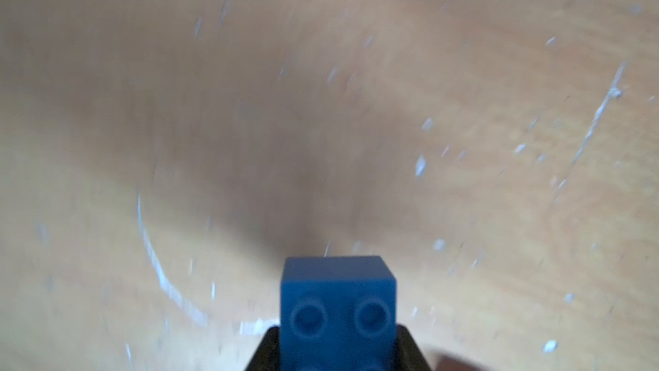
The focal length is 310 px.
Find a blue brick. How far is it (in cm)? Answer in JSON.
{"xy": [337, 293], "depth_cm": 8.1}
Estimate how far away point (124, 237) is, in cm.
15.2
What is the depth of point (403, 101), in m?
0.16
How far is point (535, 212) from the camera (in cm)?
16.2
